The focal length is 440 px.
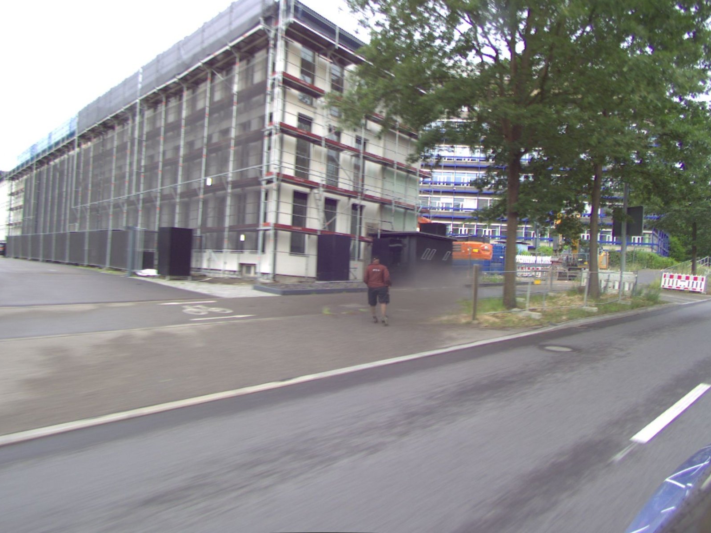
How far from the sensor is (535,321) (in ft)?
36.0

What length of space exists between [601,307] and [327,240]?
9709mm

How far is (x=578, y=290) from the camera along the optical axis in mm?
20173

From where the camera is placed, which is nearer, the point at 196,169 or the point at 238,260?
the point at 238,260

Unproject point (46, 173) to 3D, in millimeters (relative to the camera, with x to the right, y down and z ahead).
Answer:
(-31601, -9156, 42988)

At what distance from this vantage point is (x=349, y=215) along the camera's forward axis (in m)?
22.2

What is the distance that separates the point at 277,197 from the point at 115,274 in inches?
288

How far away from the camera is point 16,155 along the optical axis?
51.7m

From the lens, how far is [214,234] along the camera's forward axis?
22.4 m

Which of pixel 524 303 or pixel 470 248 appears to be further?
pixel 470 248

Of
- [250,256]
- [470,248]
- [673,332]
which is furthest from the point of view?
[470,248]

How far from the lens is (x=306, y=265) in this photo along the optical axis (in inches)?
788

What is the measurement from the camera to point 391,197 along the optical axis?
2421 centimetres

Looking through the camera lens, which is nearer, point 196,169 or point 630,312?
point 630,312

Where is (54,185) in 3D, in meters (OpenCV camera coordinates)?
(-28.91, -7.47, 40.45)

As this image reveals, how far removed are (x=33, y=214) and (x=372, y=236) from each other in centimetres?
4251

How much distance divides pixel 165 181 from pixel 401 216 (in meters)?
13.4

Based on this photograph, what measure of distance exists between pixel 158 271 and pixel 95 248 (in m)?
7.74

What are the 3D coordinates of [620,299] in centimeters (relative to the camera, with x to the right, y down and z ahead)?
(951, 112, 1664)

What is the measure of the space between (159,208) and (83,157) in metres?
15.8

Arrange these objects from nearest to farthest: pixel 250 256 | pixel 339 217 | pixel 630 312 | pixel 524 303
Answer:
pixel 524 303
pixel 630 312
pixel 250 256
pixel 339 217

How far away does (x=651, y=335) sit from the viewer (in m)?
10.1

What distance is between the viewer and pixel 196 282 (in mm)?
16223
